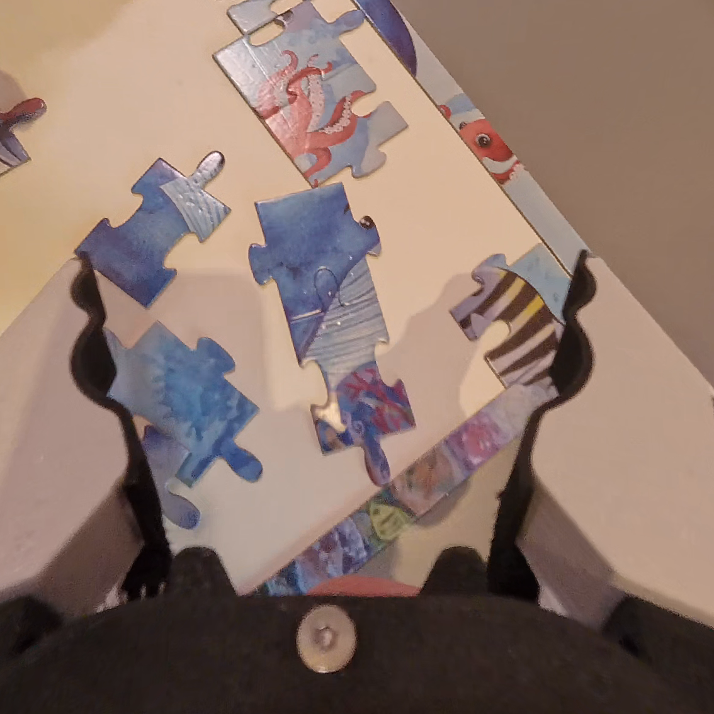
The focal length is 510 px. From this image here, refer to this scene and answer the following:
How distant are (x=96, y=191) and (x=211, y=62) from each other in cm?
6.8

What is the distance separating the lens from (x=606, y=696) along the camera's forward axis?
0.05 metres

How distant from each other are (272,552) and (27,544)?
122 millimetres

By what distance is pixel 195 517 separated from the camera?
0.568ft

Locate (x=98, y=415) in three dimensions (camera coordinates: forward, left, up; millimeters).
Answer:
(78, 40, -8)

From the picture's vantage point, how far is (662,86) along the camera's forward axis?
0.21 metres

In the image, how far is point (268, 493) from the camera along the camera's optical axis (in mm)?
178

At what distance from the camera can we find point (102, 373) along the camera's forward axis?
0.324 feet

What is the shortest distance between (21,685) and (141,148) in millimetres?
176

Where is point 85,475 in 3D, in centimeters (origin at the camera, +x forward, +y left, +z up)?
(7.0, 3.7, -1.5)

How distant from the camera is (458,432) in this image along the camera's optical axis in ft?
0.62

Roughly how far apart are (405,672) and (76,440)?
53 millimetres

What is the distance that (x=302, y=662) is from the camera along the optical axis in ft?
0.17

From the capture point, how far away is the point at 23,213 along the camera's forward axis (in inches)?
6.74

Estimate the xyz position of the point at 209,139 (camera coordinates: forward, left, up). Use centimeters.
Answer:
(18.1, 5.7, 8.4)

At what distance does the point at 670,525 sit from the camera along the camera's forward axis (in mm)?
70
